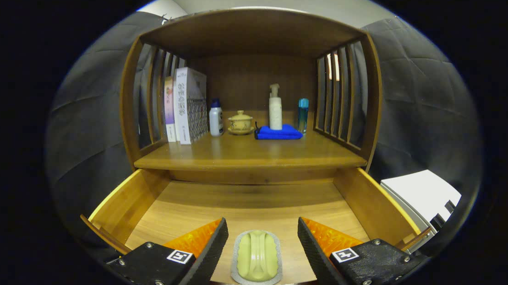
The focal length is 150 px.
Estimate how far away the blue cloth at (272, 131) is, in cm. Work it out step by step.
Actual size ≈ 12.1 cm
Edge pixels: (258, 131), (298, 131)
Size in the image = 298 - 258 = 40 px
Distance from the camera = focal length × actual size / size in the image = 150 × 12.1 / 40 = 45.4 cm
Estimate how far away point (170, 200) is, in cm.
31.0
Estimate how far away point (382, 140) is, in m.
0.79
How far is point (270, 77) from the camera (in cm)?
49.4
